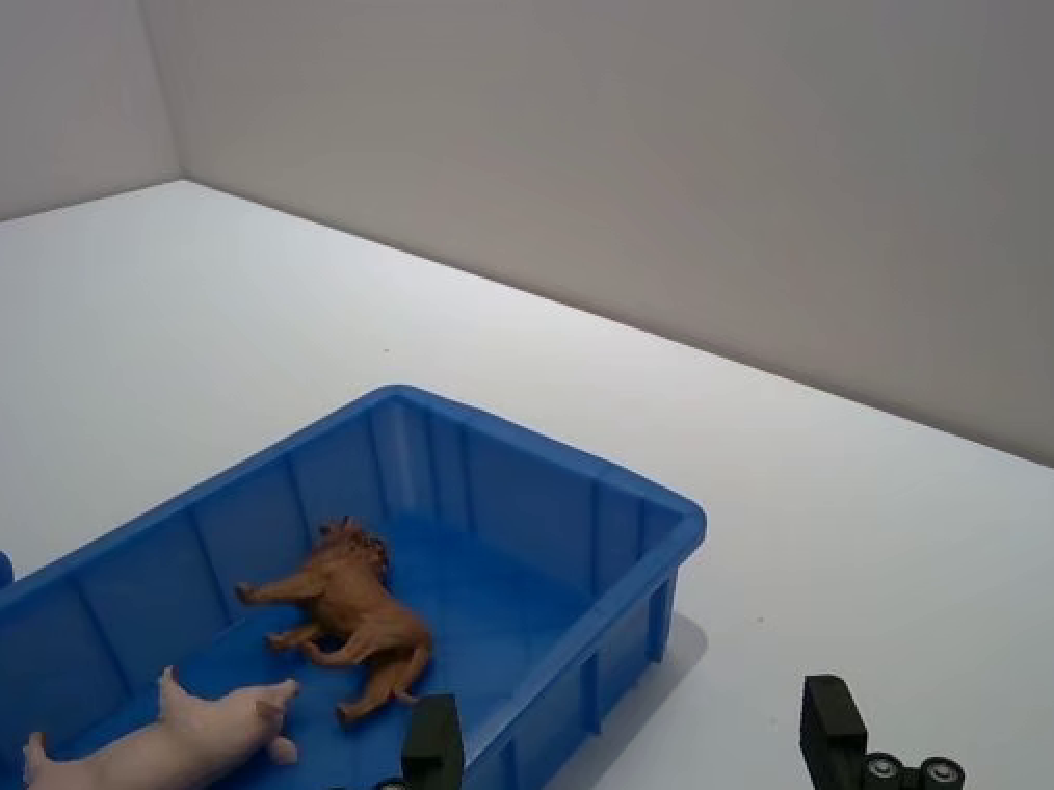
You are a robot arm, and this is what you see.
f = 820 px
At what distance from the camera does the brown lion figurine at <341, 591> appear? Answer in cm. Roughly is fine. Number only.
34
